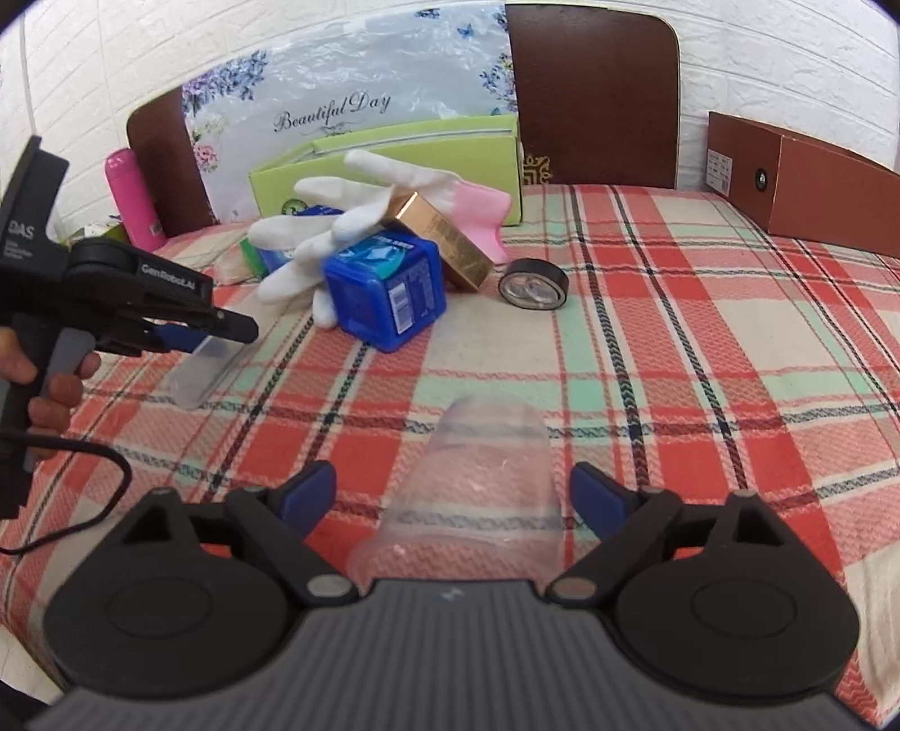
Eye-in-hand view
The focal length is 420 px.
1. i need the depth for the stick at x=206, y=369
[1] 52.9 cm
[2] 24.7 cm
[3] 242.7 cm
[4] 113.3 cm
[2] 24.7 cm
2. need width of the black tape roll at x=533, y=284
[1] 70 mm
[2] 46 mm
[2] 46 mm
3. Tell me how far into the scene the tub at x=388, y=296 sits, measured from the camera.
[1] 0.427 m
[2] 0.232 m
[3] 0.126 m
[2] 0.232 m
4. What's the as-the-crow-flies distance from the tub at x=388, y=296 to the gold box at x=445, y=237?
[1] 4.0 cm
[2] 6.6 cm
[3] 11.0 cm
[2] 6.6 cm
